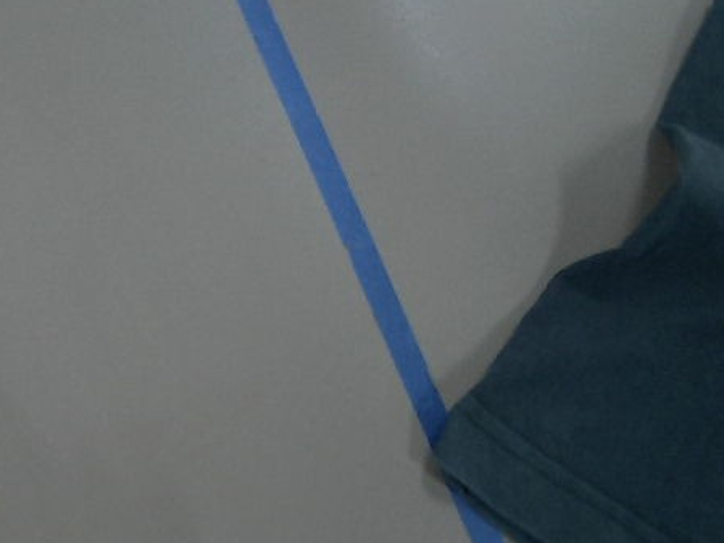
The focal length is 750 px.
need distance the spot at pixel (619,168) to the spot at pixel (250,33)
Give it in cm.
14.3 cm
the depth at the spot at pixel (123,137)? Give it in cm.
24.6 cm
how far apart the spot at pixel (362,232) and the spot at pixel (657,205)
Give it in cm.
11.3 cm
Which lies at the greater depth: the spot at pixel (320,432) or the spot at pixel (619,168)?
the spot at pixel (619,168)
